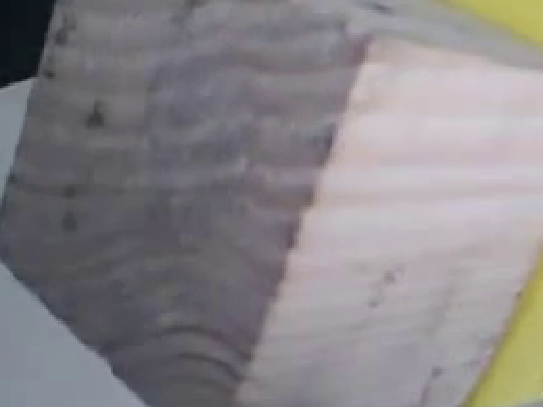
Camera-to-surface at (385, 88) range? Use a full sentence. The surface at (385, 88) sits 3.8 in from the camera.
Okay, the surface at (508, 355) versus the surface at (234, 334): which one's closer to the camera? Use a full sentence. Comparing the surface at (508, 355) and the surface at (234, 334), the smaller distance from the camera belongs to the surface at (234, 334).
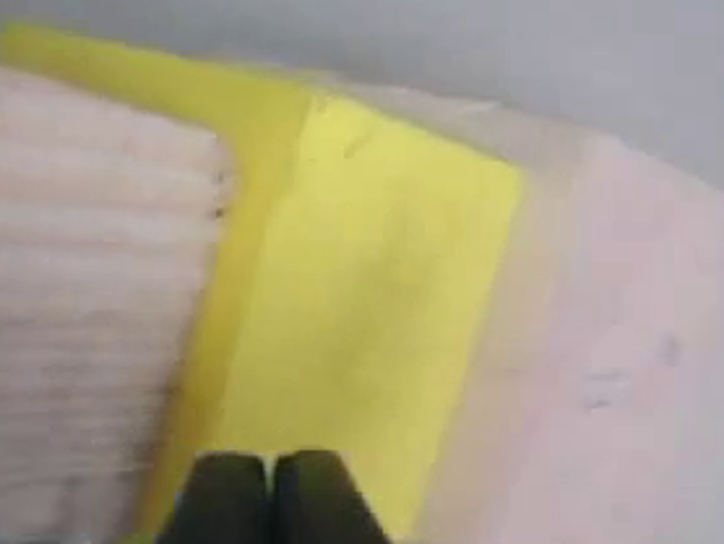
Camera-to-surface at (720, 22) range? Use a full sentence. The surface at (720, 22) sits 10.6 in from the camera.
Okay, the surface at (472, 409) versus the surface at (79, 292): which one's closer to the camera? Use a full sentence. Comparing the surface at (472, 409) and the surface at (79, 292), the smaller distance from the camera belongs to the surface at (79, 292).
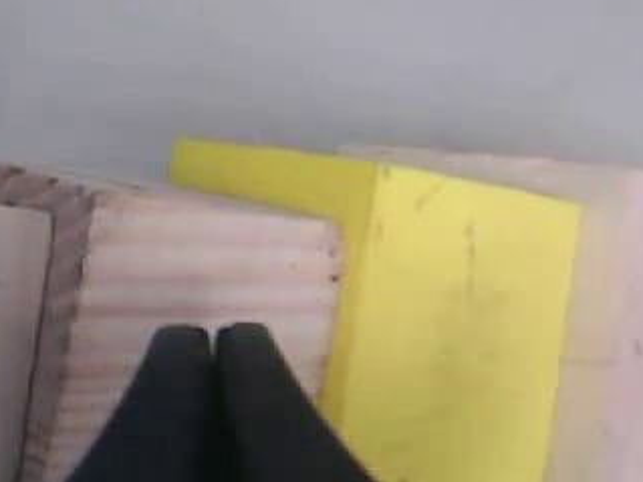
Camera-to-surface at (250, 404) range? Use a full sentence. The surface at (250, 404) sits 3.8 in from the camera.
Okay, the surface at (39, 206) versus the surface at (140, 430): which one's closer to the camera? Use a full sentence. Comparing the surface at (39, 206) and the surface at (140, 430), the smaller distance from the camera belongs to the surface at (140, 430).
